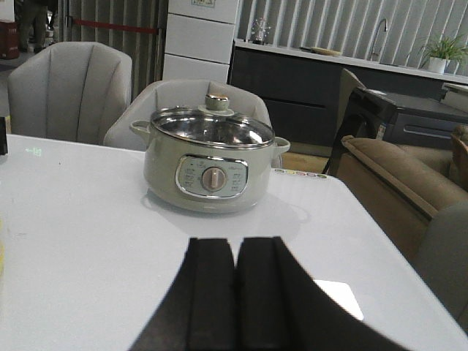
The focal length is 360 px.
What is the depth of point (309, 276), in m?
0.095
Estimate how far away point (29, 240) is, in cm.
51.0
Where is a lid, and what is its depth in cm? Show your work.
Position in the image: (238, 131)
Opposite edges: (151, 122), (273, 135)
Size in pixels = √((273 − 151)² + (135 − 122)²) = 123 px
True size ≈ 22.6 cm
Depth = focal length × true size / size in pixels = 360 × 22.6 / 123 = 66.1 cm
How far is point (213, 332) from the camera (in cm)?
7.5
